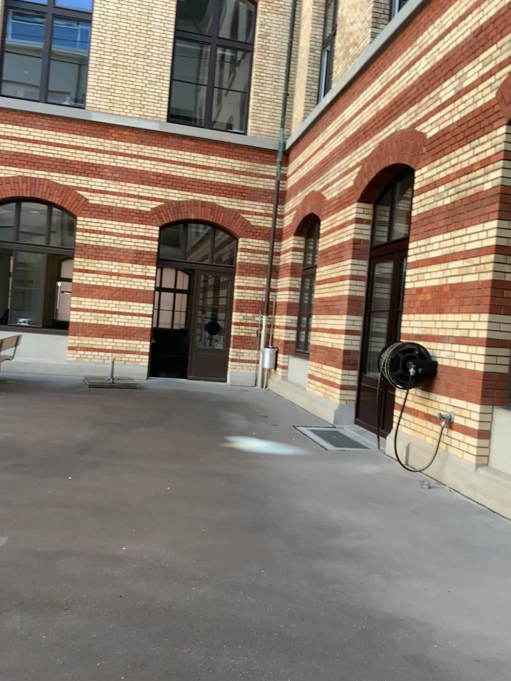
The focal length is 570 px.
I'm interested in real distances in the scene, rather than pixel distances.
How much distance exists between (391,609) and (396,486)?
2057mm

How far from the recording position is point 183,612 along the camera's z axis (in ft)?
8.64

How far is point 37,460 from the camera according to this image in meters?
4.94

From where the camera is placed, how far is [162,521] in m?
3.76

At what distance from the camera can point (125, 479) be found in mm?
4621

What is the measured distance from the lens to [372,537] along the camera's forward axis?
3676 mm

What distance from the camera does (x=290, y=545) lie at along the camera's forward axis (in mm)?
3480

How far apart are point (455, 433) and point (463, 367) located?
588 mm

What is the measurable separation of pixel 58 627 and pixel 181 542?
3.47ft

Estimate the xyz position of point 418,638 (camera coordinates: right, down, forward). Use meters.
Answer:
(0.72, 1.33, 2.52)

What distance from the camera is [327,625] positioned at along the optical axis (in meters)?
2.58

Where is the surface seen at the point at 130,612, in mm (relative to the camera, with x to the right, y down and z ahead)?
(-579, 1254, 2604)

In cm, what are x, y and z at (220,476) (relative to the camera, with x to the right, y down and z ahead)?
(-31, 118, 486)

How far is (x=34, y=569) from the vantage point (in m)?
2.95

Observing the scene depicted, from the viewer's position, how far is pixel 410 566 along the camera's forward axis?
3.27m
